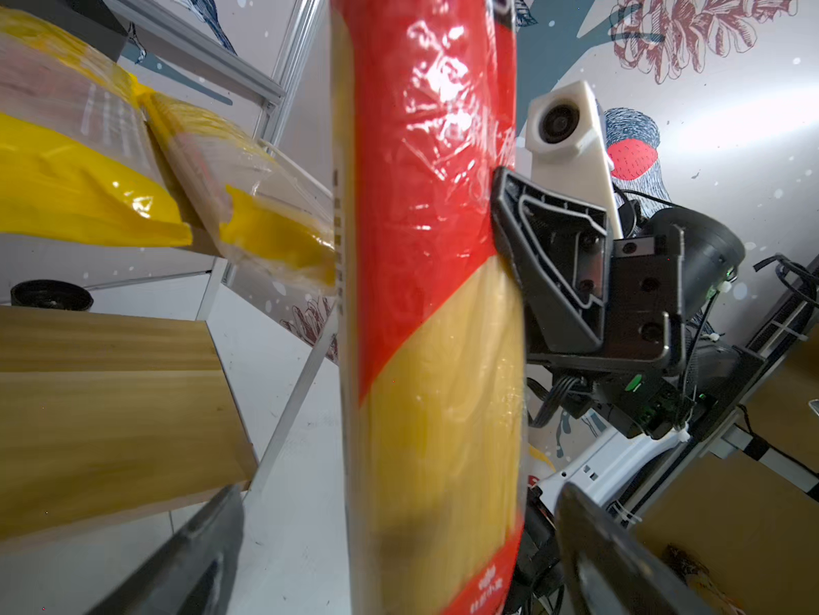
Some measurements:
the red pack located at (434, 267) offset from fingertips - 12 mm right, 51 mm up, 31 mm forward
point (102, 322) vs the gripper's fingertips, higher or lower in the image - higher
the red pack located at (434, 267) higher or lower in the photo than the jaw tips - higher
